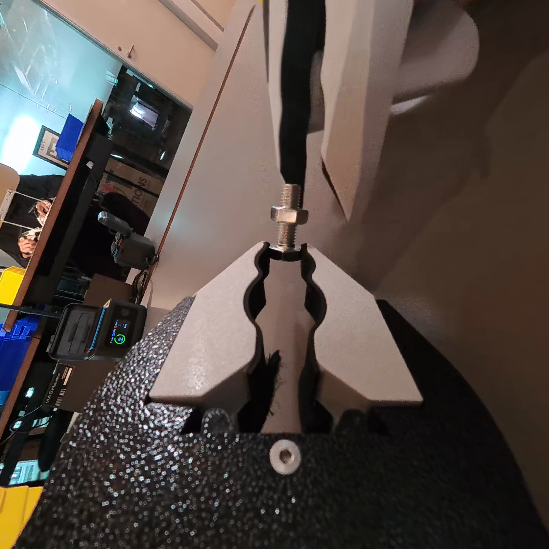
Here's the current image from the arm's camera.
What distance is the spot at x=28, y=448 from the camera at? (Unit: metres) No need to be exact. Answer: 2.13 m
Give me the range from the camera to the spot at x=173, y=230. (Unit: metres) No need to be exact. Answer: 0.42 m
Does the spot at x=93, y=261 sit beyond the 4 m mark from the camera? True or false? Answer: False
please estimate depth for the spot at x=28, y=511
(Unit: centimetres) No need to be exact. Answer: 20 cm
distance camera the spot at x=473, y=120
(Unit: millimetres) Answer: 113 mm
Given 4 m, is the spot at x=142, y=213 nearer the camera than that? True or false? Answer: True
